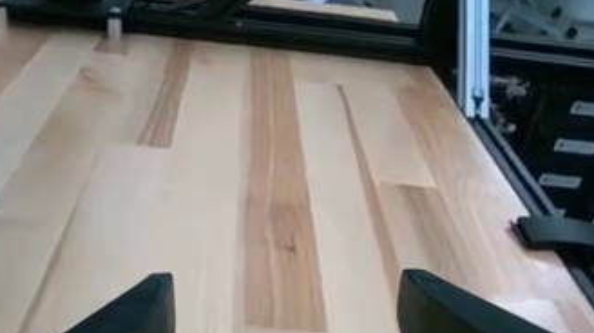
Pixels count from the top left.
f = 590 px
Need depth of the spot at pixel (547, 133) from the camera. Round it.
66 centimetres
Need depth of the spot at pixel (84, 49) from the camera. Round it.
53 centimetres
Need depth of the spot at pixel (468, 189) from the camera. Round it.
41 centimetres
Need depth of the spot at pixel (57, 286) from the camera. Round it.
26 centimetres
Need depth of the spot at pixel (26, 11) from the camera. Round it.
55 centimetres
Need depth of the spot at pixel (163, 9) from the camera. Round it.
59 centimetres
